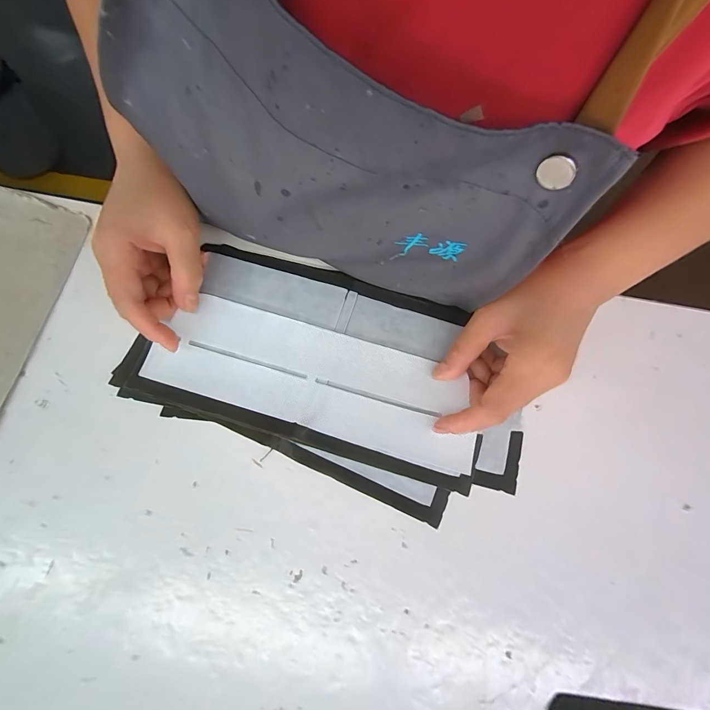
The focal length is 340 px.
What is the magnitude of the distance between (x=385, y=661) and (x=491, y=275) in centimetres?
23.0

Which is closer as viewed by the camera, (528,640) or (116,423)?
(528,640)

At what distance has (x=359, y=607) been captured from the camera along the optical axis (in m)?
0.211

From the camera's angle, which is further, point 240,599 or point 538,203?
point 240,599

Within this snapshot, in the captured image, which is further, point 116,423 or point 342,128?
point 116,423

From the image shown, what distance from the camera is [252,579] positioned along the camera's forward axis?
21.3cm

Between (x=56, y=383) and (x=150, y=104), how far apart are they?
0.641 ft

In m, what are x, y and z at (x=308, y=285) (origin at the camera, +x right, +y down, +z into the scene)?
(-0.036, -0.054, 0.262)

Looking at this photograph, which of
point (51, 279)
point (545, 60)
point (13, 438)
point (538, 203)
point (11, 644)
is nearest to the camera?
point (545, 60)

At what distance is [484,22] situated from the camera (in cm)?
12.0

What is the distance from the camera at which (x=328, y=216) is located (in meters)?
0.179

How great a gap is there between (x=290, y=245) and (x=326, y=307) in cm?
5.7

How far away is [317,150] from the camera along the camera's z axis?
136mm

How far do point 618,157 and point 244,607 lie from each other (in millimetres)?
290

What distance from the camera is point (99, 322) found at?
0.256m

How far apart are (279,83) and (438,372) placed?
0.179 metres

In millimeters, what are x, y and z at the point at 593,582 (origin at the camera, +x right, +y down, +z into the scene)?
(151, 144, 222)

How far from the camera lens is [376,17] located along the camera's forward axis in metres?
0.125

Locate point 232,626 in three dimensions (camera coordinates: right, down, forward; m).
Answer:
(-0.072, 0.160, 0.205)

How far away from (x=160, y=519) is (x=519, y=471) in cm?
23.9

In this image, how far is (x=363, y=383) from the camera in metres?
0.242

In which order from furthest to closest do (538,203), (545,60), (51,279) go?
(51,279), (538,203), (545,60)

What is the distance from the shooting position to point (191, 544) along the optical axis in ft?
0.713
